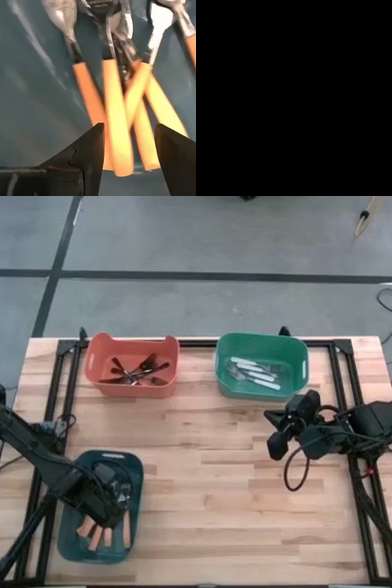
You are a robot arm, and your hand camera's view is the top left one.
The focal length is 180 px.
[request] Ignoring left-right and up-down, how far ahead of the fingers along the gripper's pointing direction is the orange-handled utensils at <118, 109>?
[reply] Looks like 32mm.
